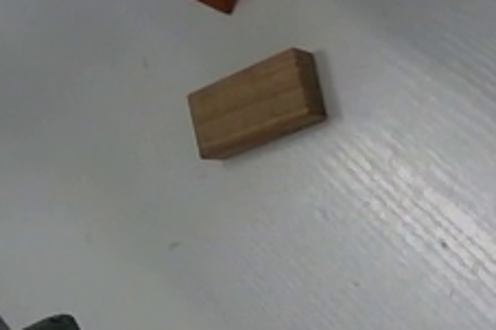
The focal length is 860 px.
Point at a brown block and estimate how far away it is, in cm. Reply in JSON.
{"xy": [265, 103], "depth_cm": 35.5}
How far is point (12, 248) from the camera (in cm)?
46.2
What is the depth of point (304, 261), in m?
0.364
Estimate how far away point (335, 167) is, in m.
0.355
